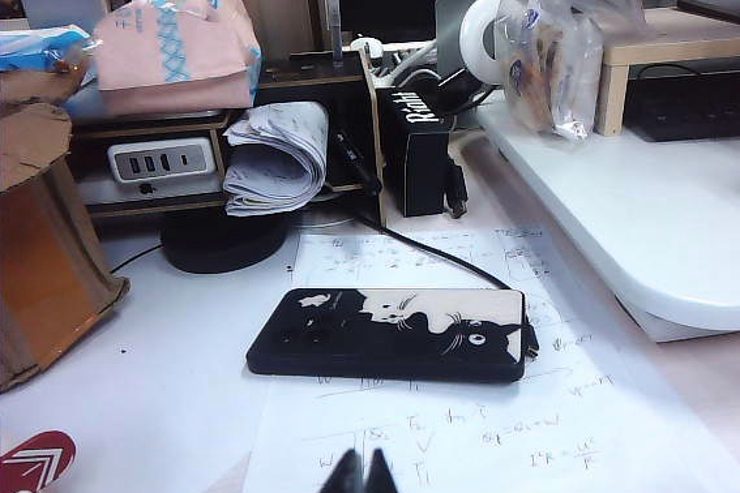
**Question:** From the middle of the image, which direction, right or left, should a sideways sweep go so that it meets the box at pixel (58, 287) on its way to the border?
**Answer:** left

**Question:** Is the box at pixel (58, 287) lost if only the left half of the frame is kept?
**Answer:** no

